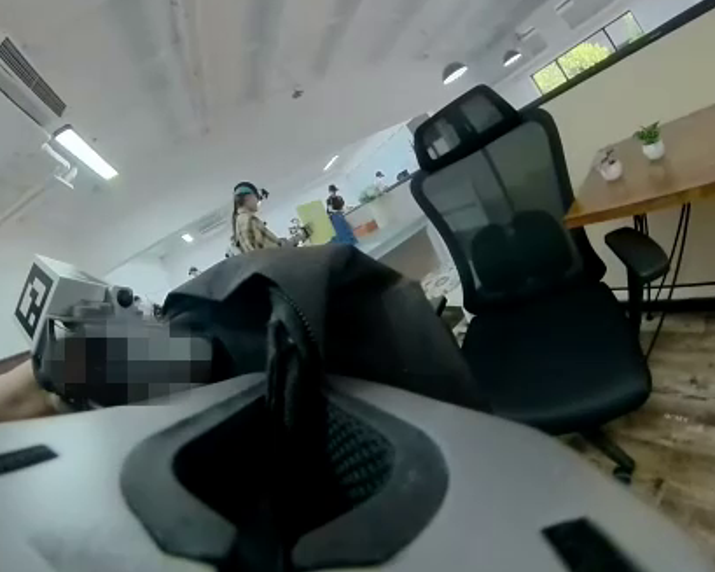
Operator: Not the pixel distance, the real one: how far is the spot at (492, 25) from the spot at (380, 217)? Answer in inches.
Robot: About 206.0 in apart.
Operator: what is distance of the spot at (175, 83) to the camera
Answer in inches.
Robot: Depth: 73.9 in.
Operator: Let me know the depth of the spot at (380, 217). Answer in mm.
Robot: Close to 2068 mm.
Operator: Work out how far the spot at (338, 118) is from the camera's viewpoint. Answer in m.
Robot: It's 4.062 m away.
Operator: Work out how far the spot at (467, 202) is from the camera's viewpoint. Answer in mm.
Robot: Roughly 893 mm from the viewpoint.
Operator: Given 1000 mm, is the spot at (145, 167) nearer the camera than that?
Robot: no
